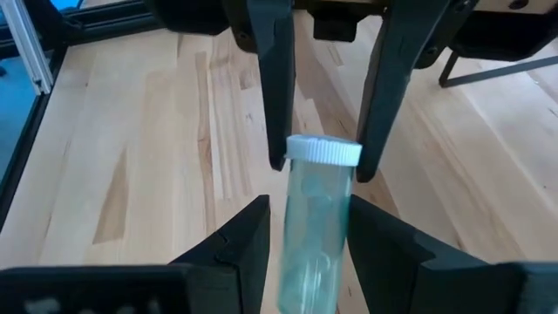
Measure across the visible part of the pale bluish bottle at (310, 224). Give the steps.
Actual size ≈ 2.1 cm
Opposite edges: (284, 223), (346, 227)
Size in the image = sqrt((346 - 284)^2 + (227 - 223)^2) = 62 px
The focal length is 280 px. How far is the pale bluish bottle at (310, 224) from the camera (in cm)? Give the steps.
Distance = focal length * actual size / size in the image = 280 * 2.1 / 62 = 9.5 cm
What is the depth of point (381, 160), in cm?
30.0
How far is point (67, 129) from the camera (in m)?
0.361
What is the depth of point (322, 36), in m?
0.150
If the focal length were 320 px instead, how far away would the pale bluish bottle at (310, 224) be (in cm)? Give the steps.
Distance = focal length * actual size / size in the image = 320 * 2.1 / 62 = 10.8 cm
